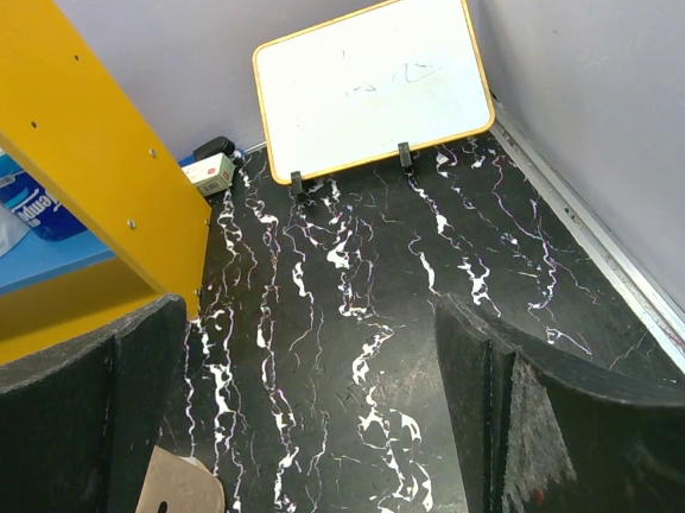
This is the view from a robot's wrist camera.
Is the point at (57,189) more than 20 centimetres from where the picture was taken? (Y/N)
Answer:
Y.
Is the point at (227,445) more than 60 centimetres from where the picture was taken? (Y/N)
Answer:
N.
Is the point at (613,204) more than 32 centimetres from where the picture was taken? (Y/N)
Answer:
Y.
Is the point at (661,162) more than 50 centimetres from where the picture was taken? (Y/N)
Answer:
N.
Is the point at (403,321) more than 30 centimetres from where the picture was taken? (Y/N)
Answer:
Y.
Is the point at (29,238) more than 80 centimetres from where the picture was taken? (Y/N)
Answer:
N.
In this picture, how far from the camera is the point at (31,62)? No need to be exact.
Answer:
41 centimetres.
